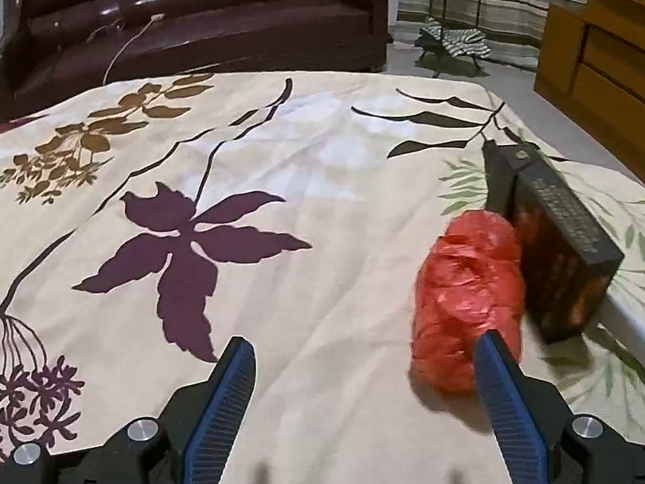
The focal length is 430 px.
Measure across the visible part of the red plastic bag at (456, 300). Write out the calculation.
Real size: about 4.3 cm
Endpoints: (416, 297), (524, 305)
Size in the image = sqrt((524 - 416)^2 + (305 - 297)^2) = 108 px
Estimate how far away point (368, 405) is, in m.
0.156
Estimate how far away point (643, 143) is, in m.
1.336
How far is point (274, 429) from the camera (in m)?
0.147
